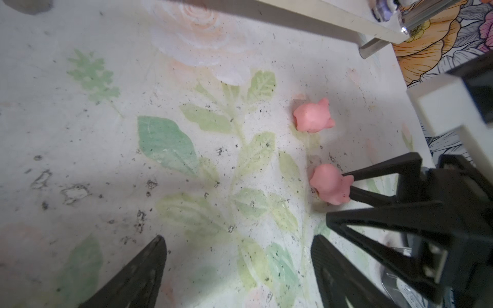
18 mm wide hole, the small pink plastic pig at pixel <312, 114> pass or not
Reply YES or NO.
NO

